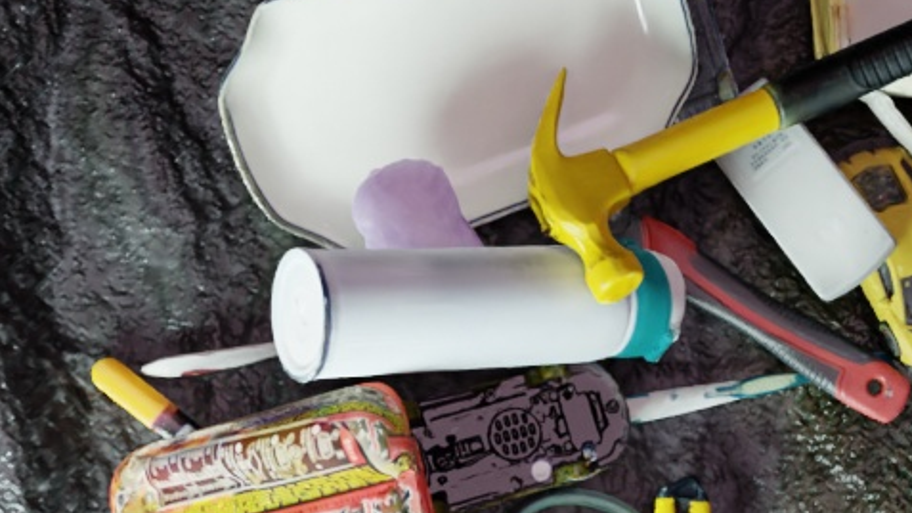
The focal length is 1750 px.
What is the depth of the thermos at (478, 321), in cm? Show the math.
Edge pixels: (270, 313), (686, 305)
True size across the line of sight ~ 22.2 cm
Size in pixels = sqrt((686 - 270)**2 + (313 - 305)**2) = 416 px
Depth = focal length * true size / size in pixels = 1750 * 22.2 / 416 = 93.4 cm
